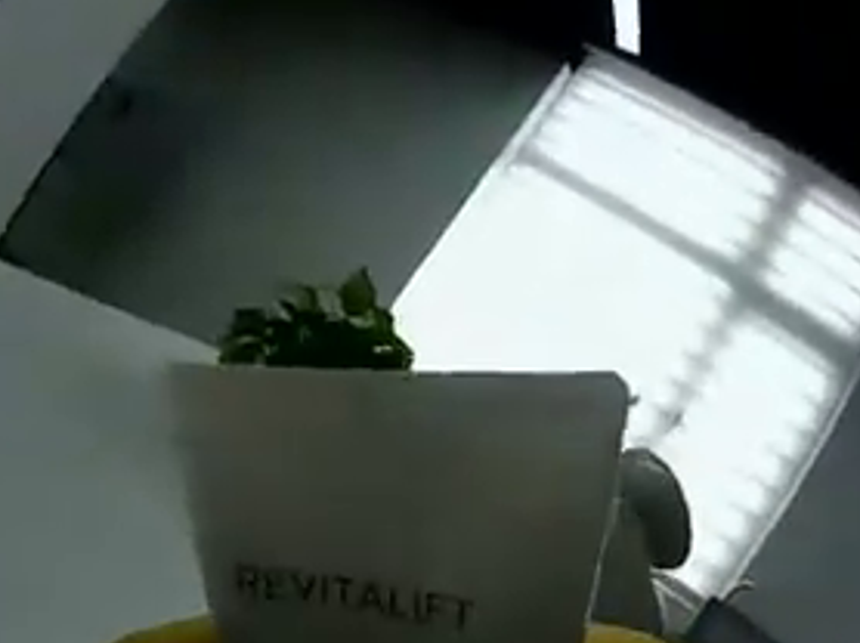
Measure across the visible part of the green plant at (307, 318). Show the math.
Actual size ≈ 30.6 cm
Edge pixels: (230, 318), (394, 318)
Size in pixels = 394 − 230 = 164 px
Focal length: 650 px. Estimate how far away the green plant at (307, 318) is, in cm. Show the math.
Depth = focal length × actual size / size in pixels = 650 × 30.6 / 164 = 121.3 cm
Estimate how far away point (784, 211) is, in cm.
236.9
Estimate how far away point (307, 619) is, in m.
0.081
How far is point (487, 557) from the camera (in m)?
0.076
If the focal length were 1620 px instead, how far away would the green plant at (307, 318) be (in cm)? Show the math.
Depth = focal length × actual size / size in pixels = 1620 × 30.6 / 164 = 302.3 cm
